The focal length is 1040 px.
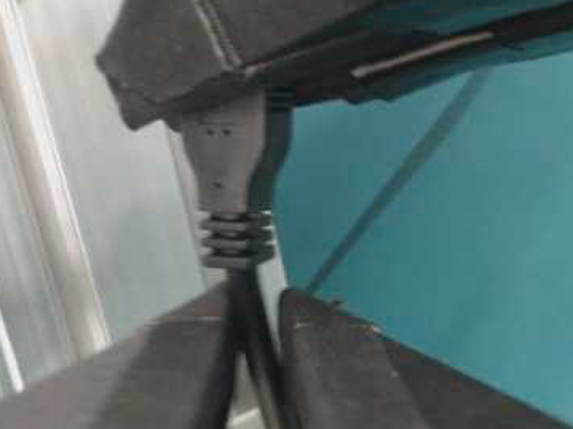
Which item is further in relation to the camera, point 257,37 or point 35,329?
point 35,329

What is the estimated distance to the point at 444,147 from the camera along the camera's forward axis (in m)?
0.272

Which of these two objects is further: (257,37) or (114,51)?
(114,51)

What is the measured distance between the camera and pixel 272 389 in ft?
0.504

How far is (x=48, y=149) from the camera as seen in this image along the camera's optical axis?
0.644ft

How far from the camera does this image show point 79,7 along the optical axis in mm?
191

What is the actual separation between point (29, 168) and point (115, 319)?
33mm

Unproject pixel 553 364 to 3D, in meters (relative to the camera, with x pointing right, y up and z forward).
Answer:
(0.077, -0.044, 0.301)

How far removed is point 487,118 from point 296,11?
0.589 ft

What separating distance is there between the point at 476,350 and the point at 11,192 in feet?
0.489

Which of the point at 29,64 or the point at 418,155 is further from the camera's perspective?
the point at 418,155

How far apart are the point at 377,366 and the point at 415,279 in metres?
0.167

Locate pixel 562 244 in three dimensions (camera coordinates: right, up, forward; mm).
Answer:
(79, -9, 299)

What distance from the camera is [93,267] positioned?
198 mm

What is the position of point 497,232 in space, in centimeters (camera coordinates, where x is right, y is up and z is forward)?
(5.7, -0.5, 28.5)

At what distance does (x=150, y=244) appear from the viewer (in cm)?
20.4

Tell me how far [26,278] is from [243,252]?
0.178 feet

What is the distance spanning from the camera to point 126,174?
20.2 centimetres

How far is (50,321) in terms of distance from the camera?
0.193 meters

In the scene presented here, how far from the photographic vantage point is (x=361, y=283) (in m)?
0.261

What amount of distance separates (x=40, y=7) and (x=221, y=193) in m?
0.058

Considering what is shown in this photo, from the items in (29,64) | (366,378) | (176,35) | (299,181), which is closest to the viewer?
(366,378)

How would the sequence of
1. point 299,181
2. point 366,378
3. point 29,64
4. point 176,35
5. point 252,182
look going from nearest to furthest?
point 366,378
point 176,35
point 252,182
point 29,64
point 299,181
